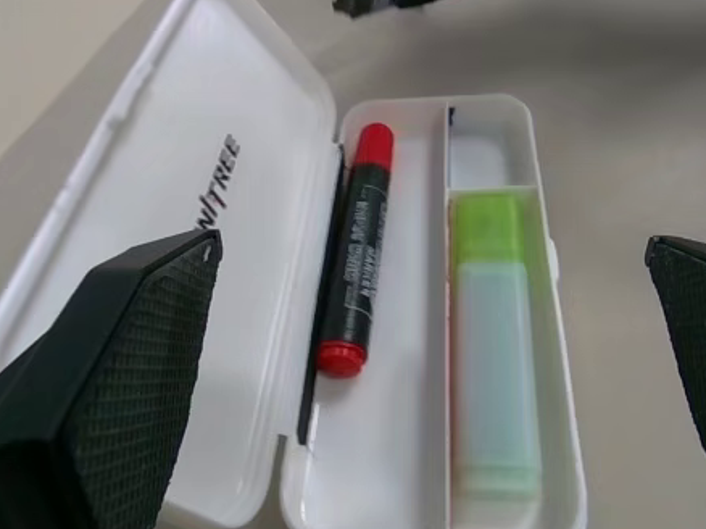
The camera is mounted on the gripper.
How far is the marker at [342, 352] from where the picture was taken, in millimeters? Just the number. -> 207
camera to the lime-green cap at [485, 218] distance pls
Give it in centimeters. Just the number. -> 23.8
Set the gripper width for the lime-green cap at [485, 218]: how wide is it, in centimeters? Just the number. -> 2.4
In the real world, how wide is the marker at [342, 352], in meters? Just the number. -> 0.015
